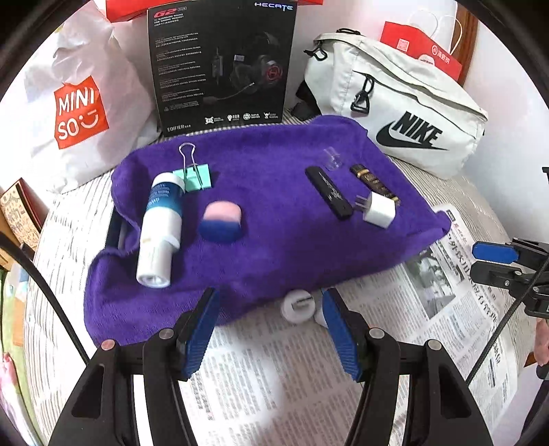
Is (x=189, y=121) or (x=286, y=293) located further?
(x=189, y=121)

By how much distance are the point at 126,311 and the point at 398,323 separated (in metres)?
0.22

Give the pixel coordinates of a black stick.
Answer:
(328,196)

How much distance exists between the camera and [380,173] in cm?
24.8

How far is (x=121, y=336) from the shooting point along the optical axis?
119mm

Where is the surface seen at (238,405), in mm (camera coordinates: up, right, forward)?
(-119, -23, 115)

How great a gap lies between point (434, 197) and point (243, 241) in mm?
312

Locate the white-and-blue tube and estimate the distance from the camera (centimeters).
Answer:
(160, 223), 15.3 centimeters

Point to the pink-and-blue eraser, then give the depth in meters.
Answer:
[221, 221], 0.174 meters

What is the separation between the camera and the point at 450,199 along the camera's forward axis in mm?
270

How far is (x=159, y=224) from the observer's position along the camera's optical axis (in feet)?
0.50

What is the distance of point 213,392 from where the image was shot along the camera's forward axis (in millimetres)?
118

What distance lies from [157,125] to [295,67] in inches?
11.34

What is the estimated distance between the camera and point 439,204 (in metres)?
0.25

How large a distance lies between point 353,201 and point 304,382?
0.633 ft

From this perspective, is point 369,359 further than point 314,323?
No

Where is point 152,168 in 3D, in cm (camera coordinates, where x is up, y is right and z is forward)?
(8.7, -14.9, 22.4)

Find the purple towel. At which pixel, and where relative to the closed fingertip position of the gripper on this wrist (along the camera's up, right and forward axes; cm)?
(275,213), offset (6.0, 0.4, 7.8)

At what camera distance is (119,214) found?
0.533 ft

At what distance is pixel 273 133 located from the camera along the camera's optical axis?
0.26m

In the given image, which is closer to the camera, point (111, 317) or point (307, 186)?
point (111, 317)
